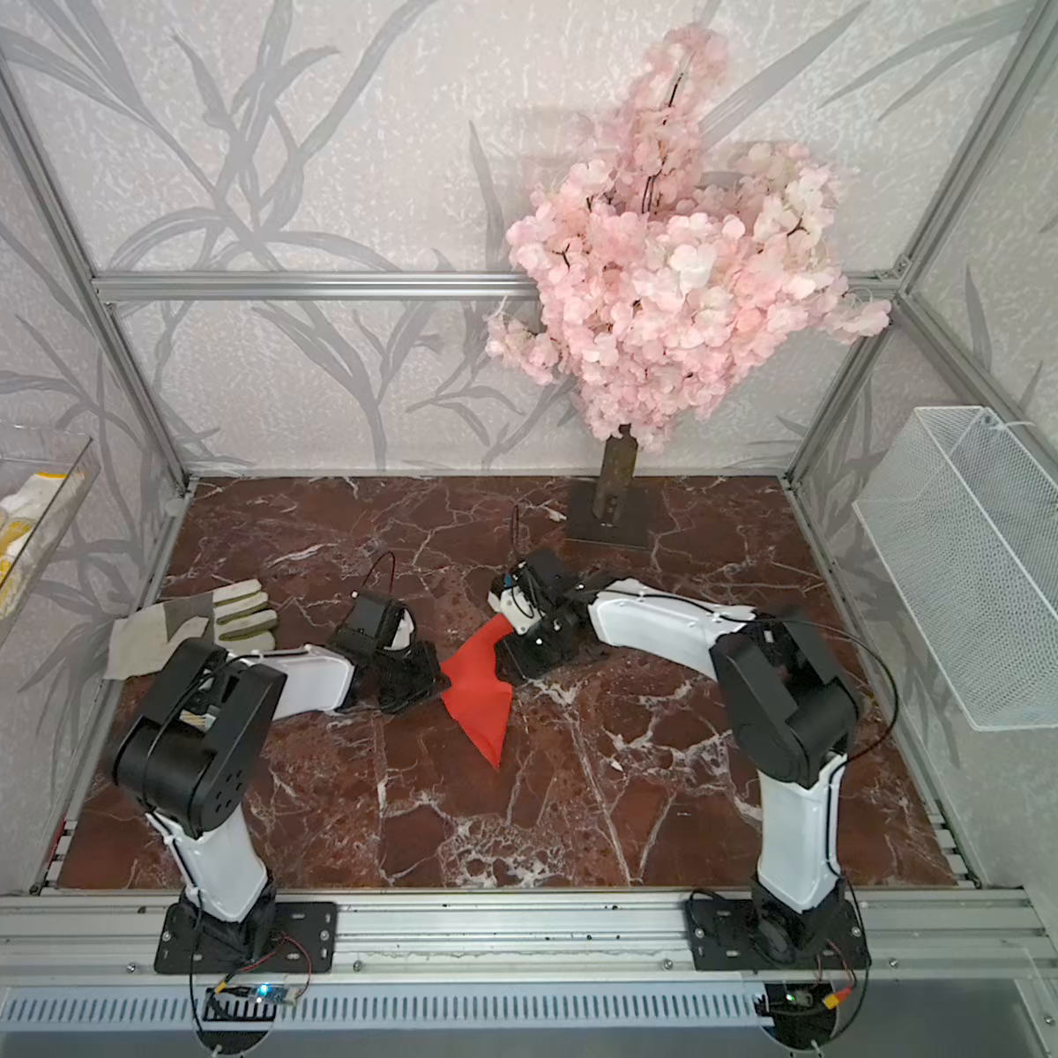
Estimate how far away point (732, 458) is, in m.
1.267
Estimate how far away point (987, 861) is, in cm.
83.6
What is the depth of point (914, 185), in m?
0.878
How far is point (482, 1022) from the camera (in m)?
0.706
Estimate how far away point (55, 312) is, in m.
0.912
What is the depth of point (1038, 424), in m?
0.765
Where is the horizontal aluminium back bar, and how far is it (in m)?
(115, 287), 0.954 m
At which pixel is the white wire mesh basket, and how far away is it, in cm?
(1038, 629), 61.9 cm
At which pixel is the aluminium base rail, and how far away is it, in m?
(19, 940), 0.769 m
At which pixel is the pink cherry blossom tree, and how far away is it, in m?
(667, 280), 0.610 m
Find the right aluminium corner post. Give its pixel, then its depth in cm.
(1049, 23), 71.6 cm
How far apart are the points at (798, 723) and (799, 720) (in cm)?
0.3
